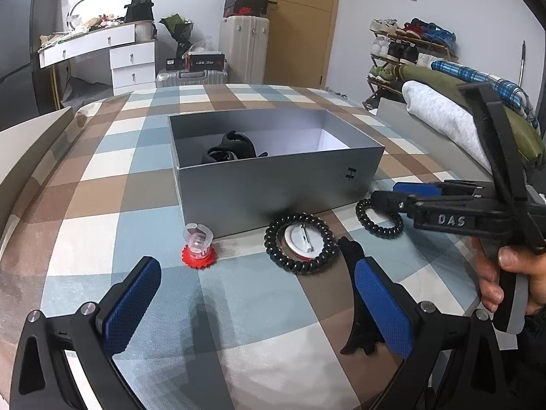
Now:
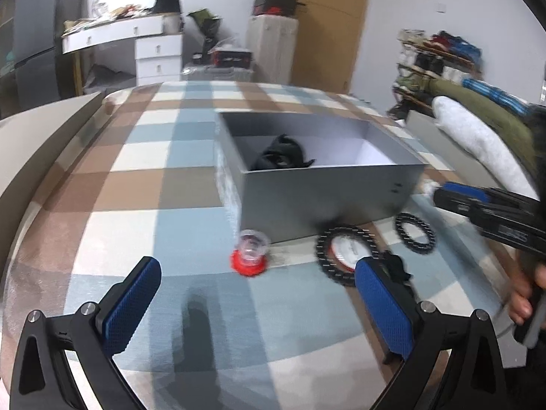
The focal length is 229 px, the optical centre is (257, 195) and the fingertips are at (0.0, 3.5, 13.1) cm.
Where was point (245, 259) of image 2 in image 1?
[193, 252]
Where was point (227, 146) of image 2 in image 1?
[174, 148]
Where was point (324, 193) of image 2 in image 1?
[267, 183]
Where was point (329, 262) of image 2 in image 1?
[280, 251]
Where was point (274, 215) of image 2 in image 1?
[218, 208]
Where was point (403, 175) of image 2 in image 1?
[358, 159]
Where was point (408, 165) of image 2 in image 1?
[362, 148]
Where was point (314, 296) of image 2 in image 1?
[264, 286]
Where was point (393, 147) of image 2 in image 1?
[349, 133]
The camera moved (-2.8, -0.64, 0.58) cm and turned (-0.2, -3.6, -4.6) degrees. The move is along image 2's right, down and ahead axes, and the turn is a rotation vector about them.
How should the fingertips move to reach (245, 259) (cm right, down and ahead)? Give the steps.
Same point in image 1: (193, 252)
Lens distortion: too large to triangulate
Estimated depth ≈ 14.1 cm
Right of the camera ≈ -0.8 cm
Down from the camera ≈ 4.1 cm
Offset = (right, down, depth) − fingertips = (-0.8, 4.1, 14.1) − (0.0, 3.5, 13.1) = (-0.8, 0.6, 1.0) cm
Between the fingers? maybe
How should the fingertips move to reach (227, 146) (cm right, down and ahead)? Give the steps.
Same point in image 1: (174, 148)
Lens distortion: too large to triangulate
Estimated depth ≈ 15.6 cm
Right of the camera = (x − centre x) × depth ÷ focal length = (227 − 257) × 15.6 ÷ 229 = -2.0 cm
Down from the camera = (y − centre y) × depth ÷ focal length = (146 − 195) × 15.6 ÷ 229 = -3.3 cm
Offset = (right, down, depth) − fingertips = (-2.0, -3.3, 15.6) − (0.0, 3.5, 13.1) = (-2.0, -6.8, 2.5) cm
Between the fingers? no
